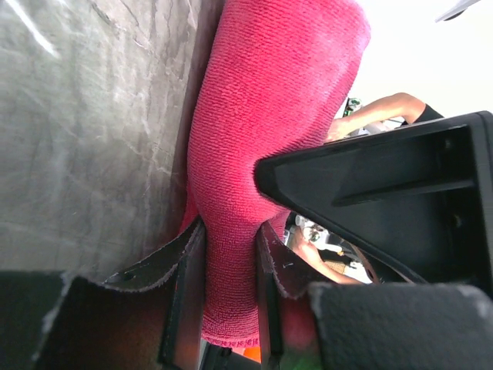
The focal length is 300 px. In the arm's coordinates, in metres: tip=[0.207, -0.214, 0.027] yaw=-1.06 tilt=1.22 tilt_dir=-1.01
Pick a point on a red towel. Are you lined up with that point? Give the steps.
Red towel: at (286, 55)
Spot straight below the gripper: (187, 208)
Offset right in the picture ≈ 0.024 m
Offset up in the picture ≈ 0.075 m
Picture right, in the arm's axes = (cos(yaw), sin(yaw)) = (cos(-1.06), sin(-1.06)) = (0.489, -0.872)
Picture up, in the arm's axes = (-sin(yaw), cos(yaw)) = (0.872, 0.489)
Move = offset right · picture right + offset up · picture up = 0.024 · (0.489, -0.872) + 0.075 · (0.872, 0.489) = (0.077, 0.016) m
Goal = tip + move = (0.207, -0.214) + (0.077, 0.016) = (0.284, -0.198) m
Distance to move = √(0.077² + 0.016²) = 0.079 m
Lined up (within 0.02 m)? 0.079 ≥ 0.02, so no
